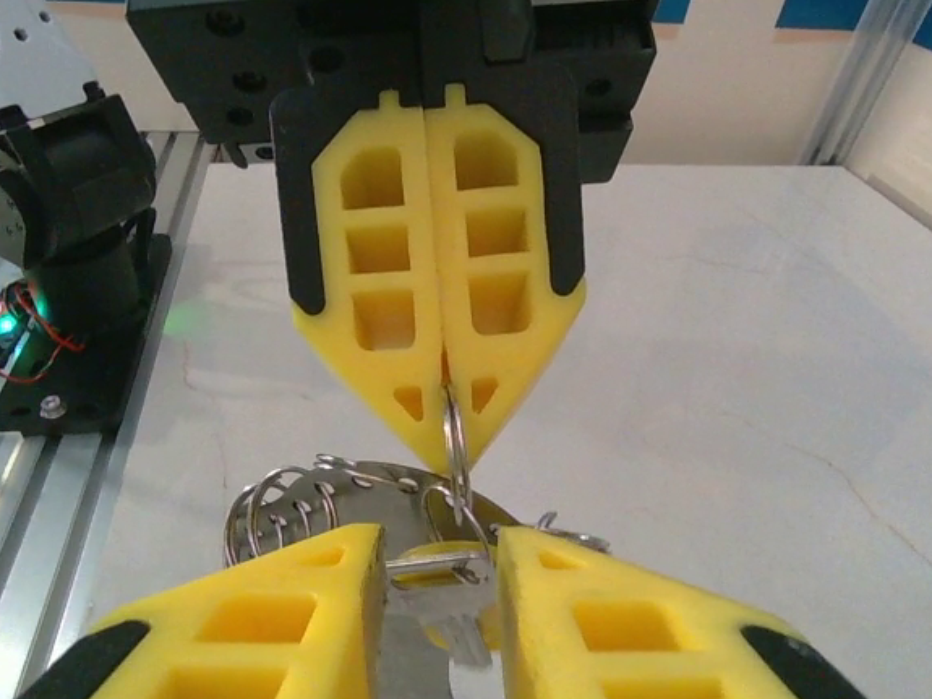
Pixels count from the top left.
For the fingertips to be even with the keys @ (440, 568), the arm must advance 1.1 centimeters.
